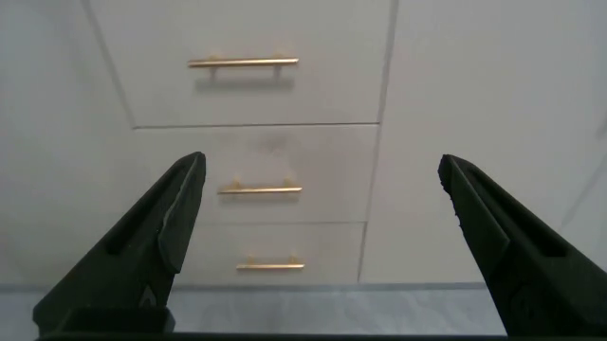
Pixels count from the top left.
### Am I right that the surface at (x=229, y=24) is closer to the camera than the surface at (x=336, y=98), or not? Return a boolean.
true

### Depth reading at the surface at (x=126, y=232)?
3.6 inches

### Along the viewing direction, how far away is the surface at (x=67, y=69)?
17.2 inches

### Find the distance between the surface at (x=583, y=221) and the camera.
25.4 inches

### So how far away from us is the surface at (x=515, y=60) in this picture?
16.6 inches

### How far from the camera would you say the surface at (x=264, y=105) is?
18.5 inches

